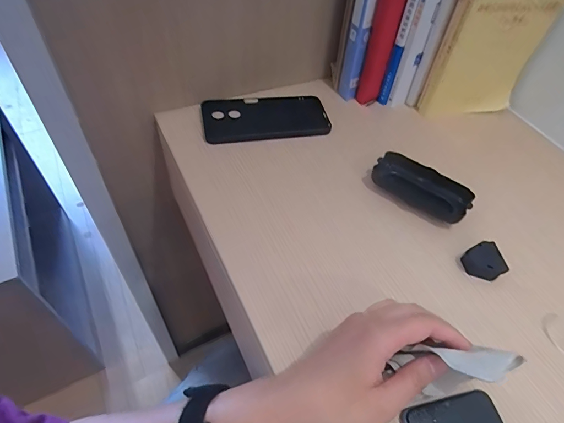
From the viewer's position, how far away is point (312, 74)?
569 mm

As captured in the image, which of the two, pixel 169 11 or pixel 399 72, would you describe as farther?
pixel 399 72

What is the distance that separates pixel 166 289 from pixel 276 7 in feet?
1.79

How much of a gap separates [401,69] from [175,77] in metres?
0.35

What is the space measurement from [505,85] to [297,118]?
30.7cm

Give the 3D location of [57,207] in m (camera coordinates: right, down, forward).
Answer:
(-0.737, -0.013, 1.249)

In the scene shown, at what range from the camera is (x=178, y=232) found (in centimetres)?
68.3

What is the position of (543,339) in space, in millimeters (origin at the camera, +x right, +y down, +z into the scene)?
(238, 116, 332)

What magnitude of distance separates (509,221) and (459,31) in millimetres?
241

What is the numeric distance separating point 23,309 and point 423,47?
0.79 meters

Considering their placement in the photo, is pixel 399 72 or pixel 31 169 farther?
pixel 31 169

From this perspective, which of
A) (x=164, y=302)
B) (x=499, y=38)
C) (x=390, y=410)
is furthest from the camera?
(x=164, y=302)

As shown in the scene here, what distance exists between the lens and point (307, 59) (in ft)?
1.83

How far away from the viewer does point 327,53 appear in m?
0.55

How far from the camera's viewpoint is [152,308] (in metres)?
0.70

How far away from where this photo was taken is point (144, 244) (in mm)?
696

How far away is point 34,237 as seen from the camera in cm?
122.4

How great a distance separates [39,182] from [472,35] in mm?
1245

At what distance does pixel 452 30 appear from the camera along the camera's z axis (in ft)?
1.53

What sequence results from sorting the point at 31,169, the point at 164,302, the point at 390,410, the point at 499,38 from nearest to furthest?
the point at 390,410 < the point at 499,38 < the point at 164,302 < the point at 31,169

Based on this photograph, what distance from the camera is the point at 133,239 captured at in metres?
0.69

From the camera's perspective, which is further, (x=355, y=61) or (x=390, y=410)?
(x=355, y=61)

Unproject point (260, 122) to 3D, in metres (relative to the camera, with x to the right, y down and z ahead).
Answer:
(-0.029, -0.119, 0.499)
